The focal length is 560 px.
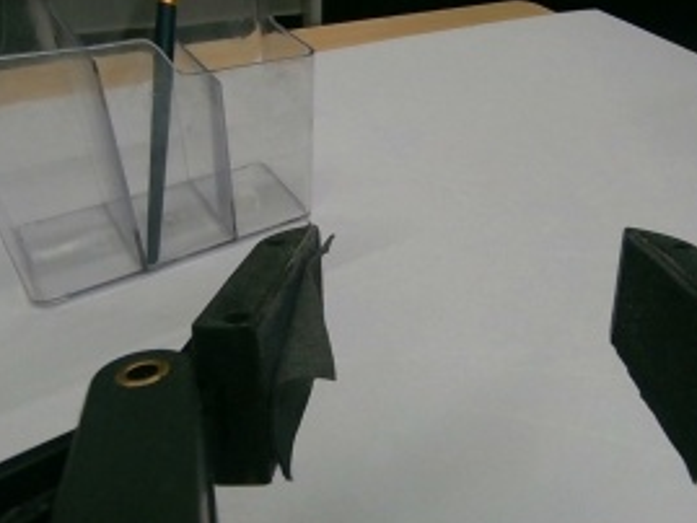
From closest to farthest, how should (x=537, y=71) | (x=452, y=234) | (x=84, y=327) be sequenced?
(x=84, y=327)
(x=452, y=234)
(x=537, y=71)

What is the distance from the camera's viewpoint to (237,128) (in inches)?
9.28

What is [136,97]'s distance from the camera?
0.205 m

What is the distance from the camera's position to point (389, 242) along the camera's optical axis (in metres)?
0.281

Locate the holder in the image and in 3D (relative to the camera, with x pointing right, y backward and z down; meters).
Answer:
[110,128], at (-0.083, -0.208, -0.047)

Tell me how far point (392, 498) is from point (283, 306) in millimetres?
132

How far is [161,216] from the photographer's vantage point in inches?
9.58

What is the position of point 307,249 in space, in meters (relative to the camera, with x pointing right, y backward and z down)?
(-0.006, -0.086, -0.002)

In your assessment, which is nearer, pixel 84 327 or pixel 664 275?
pixel 664 275

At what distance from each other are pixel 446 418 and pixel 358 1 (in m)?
2.370

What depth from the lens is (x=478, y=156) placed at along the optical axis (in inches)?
13.71

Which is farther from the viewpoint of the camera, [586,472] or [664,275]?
[586,472]

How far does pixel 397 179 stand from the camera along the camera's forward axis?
323 millimetres

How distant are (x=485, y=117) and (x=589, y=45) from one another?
218 millimetres

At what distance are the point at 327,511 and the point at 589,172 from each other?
0.869 feet

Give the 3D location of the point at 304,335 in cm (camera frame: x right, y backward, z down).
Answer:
(-0.6, -8.0, 1.0)

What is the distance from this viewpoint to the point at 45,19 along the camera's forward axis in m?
0.229

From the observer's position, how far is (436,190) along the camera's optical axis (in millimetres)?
318
